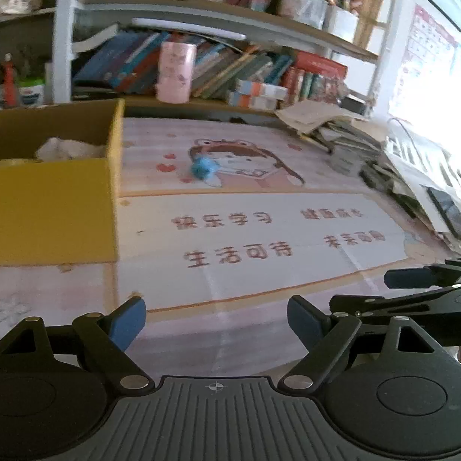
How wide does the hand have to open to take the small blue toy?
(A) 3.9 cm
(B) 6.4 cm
A
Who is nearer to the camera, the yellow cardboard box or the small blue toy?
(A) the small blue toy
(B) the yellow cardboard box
B
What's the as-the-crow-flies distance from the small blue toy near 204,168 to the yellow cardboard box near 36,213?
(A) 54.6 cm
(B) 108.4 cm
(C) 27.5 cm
C
